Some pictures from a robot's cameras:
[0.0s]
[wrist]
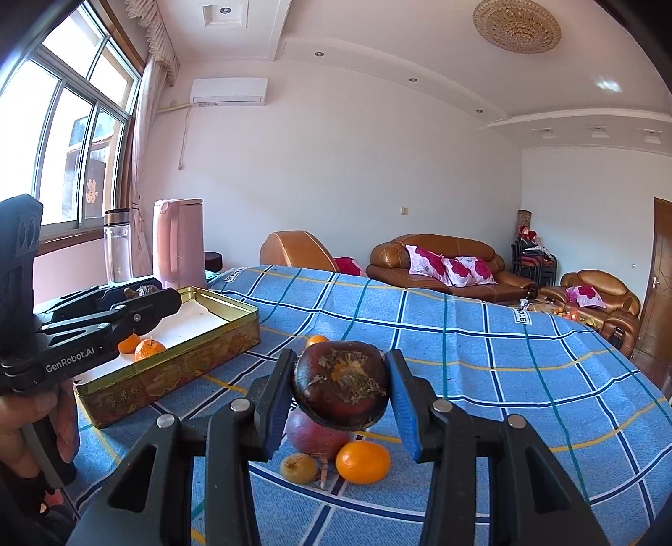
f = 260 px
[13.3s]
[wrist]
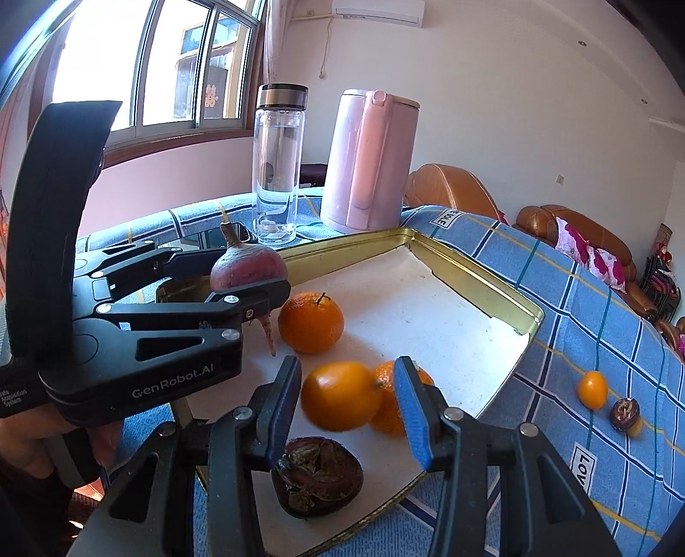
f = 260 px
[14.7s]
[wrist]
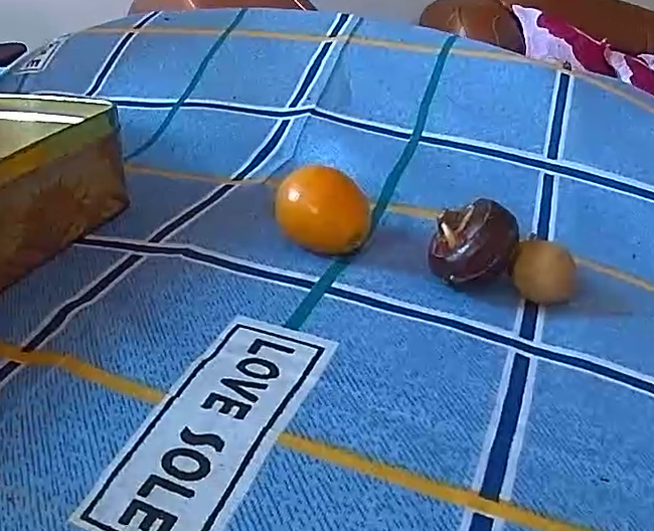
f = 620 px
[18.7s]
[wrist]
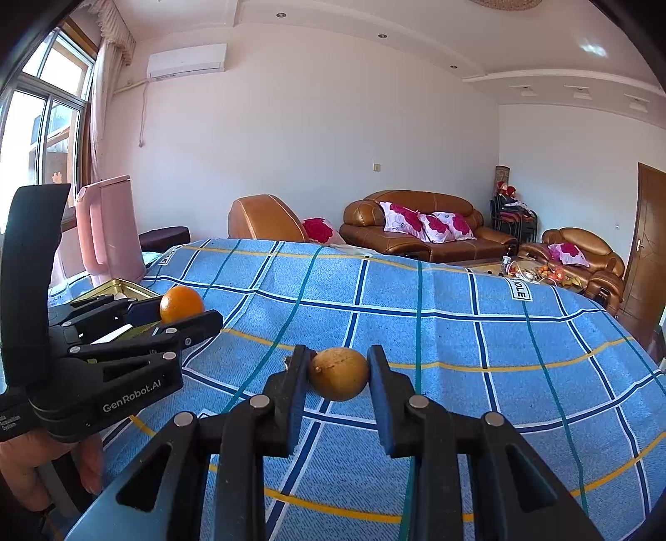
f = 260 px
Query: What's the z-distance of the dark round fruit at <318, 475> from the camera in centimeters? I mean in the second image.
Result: About 10 centimetres.
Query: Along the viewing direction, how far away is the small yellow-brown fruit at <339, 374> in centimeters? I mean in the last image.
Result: Depth: 10 centimetres.
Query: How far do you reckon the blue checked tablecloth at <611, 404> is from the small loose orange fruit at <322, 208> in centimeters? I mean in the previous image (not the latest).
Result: roughly 13 centimetres
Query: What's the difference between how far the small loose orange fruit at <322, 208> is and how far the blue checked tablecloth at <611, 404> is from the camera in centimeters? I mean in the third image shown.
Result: 6 centimetres farther.
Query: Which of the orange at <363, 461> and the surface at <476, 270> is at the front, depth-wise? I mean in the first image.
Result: The orange at <363, 461> is the nearer one.
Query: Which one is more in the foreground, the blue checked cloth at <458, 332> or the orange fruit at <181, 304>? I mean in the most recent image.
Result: The orange fruit is nearer the lens.
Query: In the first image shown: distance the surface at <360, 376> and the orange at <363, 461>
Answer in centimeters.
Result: Around 10 centimetres.
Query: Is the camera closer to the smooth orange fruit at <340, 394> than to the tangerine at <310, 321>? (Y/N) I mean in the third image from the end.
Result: Y
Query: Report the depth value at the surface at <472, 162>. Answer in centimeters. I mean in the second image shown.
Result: Looks like 202 centimetres.
